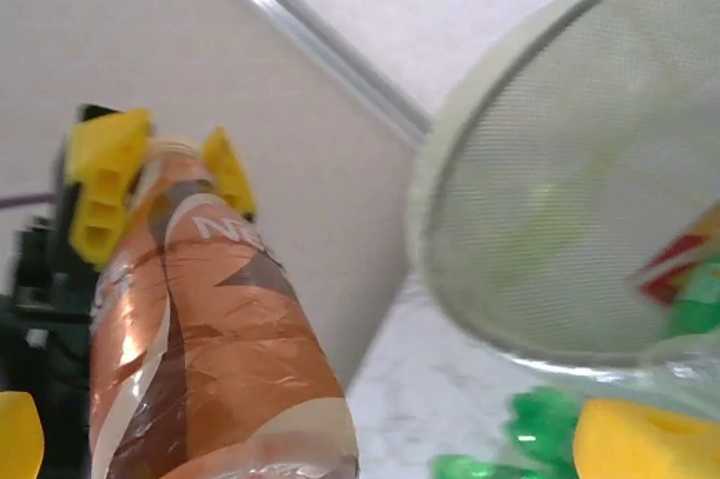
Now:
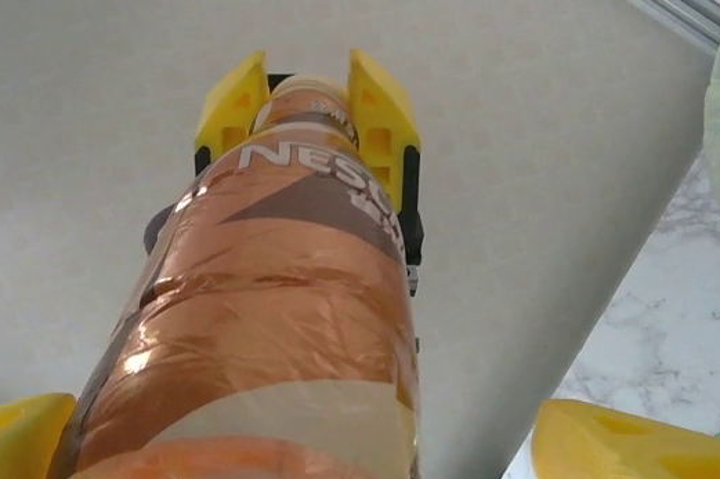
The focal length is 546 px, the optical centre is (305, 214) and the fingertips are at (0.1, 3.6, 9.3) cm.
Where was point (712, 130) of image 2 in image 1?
[412, 216]
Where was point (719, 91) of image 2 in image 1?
[417, 188]
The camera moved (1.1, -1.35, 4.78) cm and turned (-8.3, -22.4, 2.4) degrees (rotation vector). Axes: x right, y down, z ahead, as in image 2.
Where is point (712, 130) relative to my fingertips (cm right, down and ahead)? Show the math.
Same point in image 1: (412, 216)
Lens distortion: too large to triangulate
Estimated depth: about 23.8 cm
Right of the camera: about 18.0 cm
Down from the camera: about -3.7 cm
From the fingertips = (right, down, depth) - fingertips = (18.0, -3.7, 23.8) - (0.1, 3.6, 9.3) = (17.9, -7.3, 14.5) cm
Is that point where the fingertips would close? no
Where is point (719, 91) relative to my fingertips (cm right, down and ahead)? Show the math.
Same point in image 1: (417, 188)
Lens distortion: too large to triangulate
Estimated depth: about 24.3 cm
Right of the camera: about 18.7 cm
Down from the camera: about -5.5 cm
From the fingertips = (right, down, depth) - fingertips = (18.7, -5.5, 24.3) - (0.1, 3.6, 9.3) = (18.6, -9.1, 15.0) cm
Is that point where the fingertips would close? no
